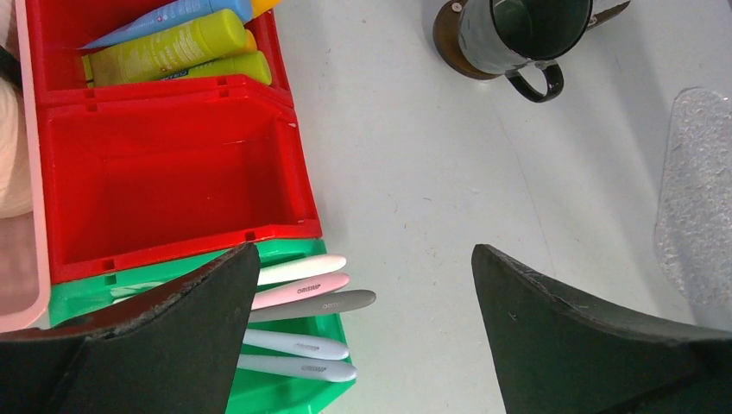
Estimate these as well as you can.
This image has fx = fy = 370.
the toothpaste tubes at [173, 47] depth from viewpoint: 28.2 cm
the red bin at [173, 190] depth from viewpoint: 32.8 cm
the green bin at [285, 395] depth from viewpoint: 27.2 cm
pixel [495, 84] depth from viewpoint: 43.0 cm
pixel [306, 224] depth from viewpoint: 30.0 cm
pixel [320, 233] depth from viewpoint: 31.1 cm
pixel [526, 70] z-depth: 43.4 cm
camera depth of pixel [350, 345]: 33.0 cm
